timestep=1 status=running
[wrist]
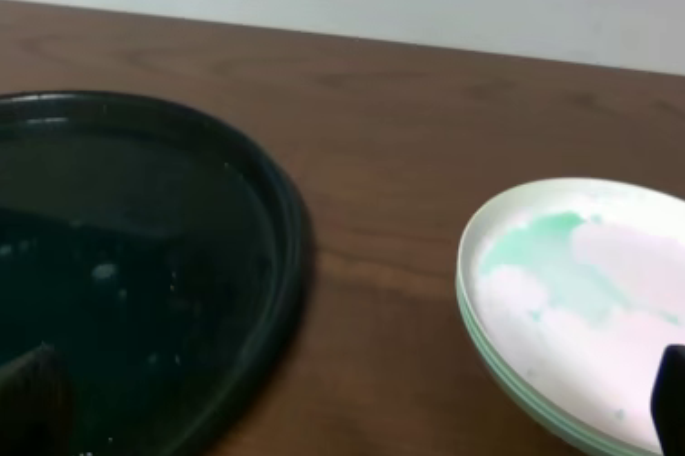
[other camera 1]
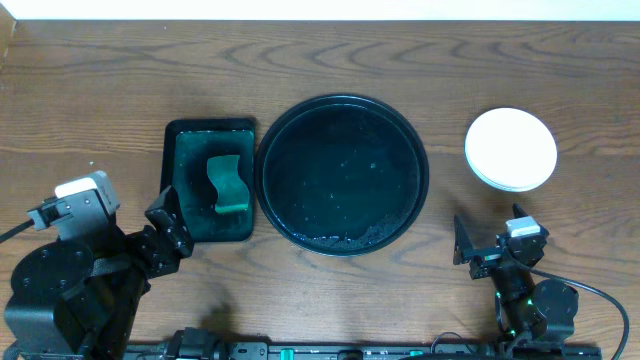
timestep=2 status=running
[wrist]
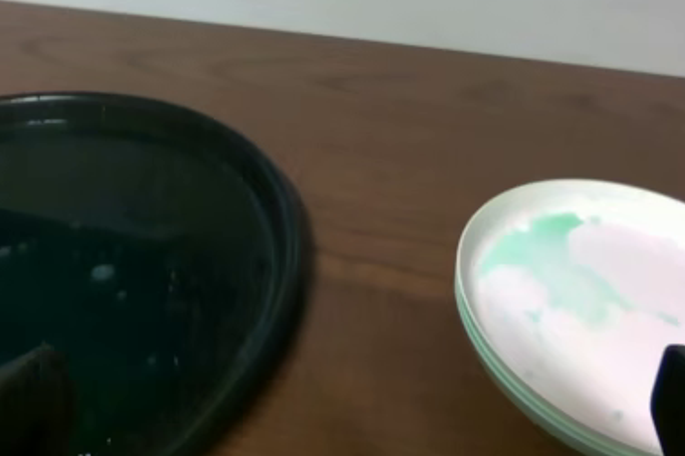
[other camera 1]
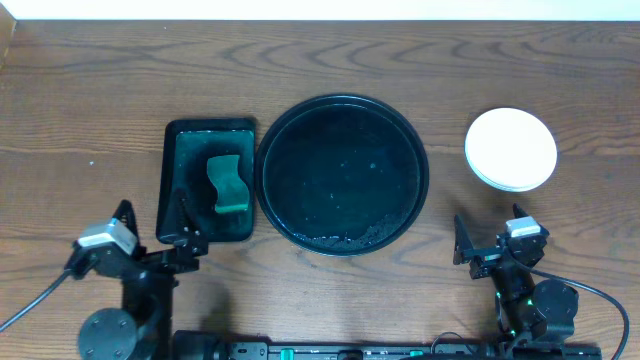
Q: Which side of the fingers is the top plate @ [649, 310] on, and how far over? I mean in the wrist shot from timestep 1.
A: right: 15.8 centimeters
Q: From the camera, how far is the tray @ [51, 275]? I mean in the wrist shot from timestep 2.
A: about 32.4 centimeters
